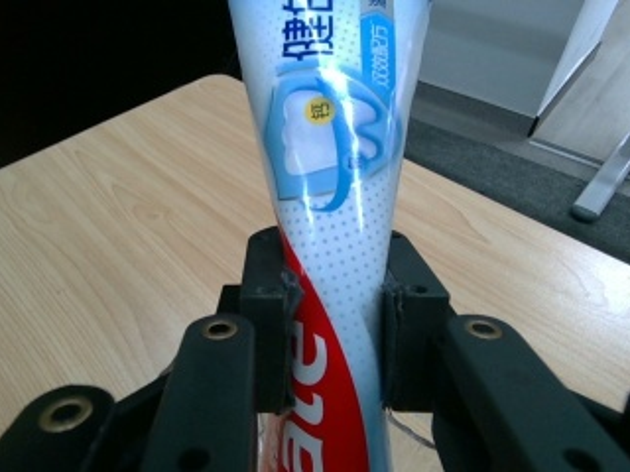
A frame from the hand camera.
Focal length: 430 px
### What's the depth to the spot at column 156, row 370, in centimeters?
Estimated at 25.2 centimeters.

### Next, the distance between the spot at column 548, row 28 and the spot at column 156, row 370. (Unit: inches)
They're about 55.8 inches apart.

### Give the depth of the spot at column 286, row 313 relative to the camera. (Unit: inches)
That's 3.0 inches.

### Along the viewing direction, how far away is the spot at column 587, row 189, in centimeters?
I'd say 124.6 centimeters.

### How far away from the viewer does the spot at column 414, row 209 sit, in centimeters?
35.2 centimeters or so.

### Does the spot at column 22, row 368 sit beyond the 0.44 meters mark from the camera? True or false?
false

